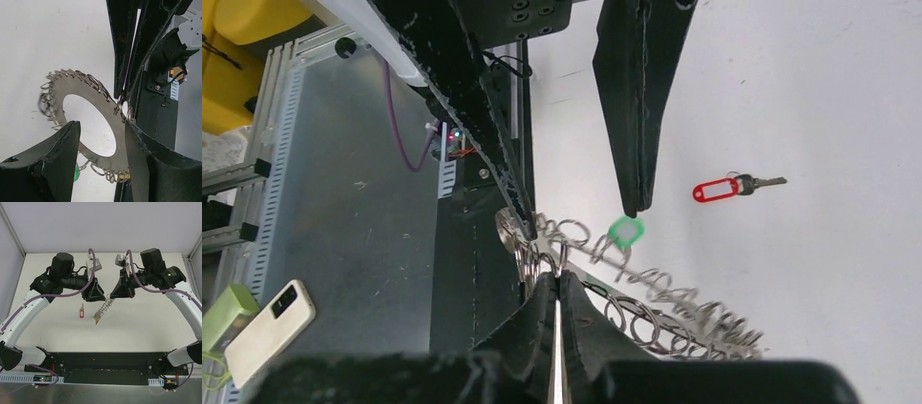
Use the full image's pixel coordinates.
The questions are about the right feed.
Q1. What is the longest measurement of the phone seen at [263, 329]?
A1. 17.5 cm

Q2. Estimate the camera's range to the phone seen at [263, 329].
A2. 62.1 cm

